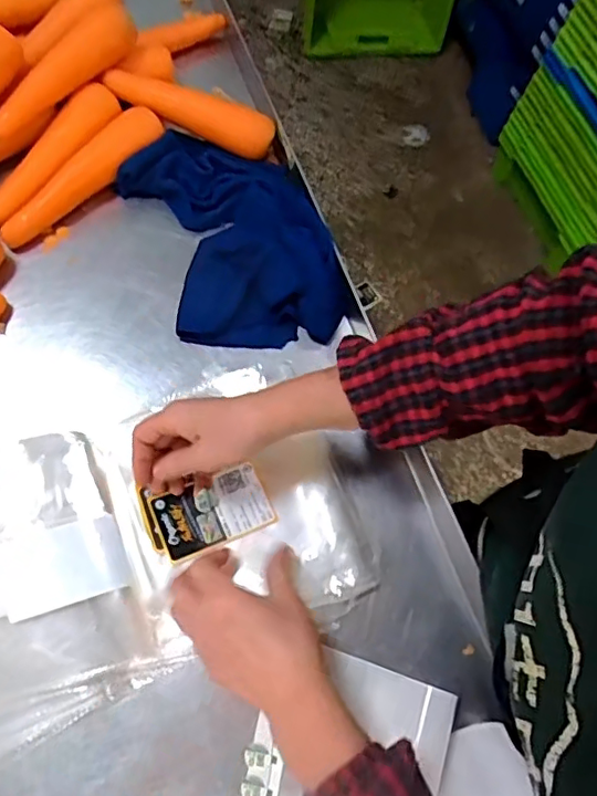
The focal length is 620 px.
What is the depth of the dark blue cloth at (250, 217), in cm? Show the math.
Edges: (176, 130), (267, 348)
Real span ≈ 24.1 cm
Apparent span = √((267 - 176)² + (348 - 130)²) = 236 px
Depth = focal length × real span / apparent span = 620 × 24.1 / 236 = 63.3 cm
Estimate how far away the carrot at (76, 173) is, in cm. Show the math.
Edges: (8, 247), (154, 113)
Real span ≈ 20.7 cm
Apparent span = √((154 - 8)² + (247 - 113)²) = 198 px
Depth = focal length × real span / apparent span = 620 × 20.7 / 198 = 64.8 cm
